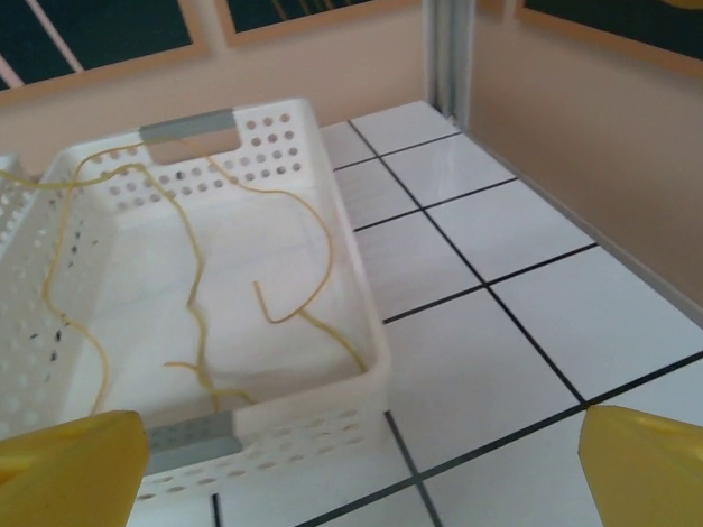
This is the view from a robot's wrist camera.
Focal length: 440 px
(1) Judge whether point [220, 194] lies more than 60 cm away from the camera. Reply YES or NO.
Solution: NO
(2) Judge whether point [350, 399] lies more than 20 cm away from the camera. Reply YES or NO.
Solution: NO
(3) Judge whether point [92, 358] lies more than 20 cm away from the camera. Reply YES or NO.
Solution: YES
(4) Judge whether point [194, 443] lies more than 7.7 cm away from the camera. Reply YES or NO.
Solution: YES
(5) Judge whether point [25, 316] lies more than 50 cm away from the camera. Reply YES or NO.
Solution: NO
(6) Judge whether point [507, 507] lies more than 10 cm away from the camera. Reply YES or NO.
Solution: YES
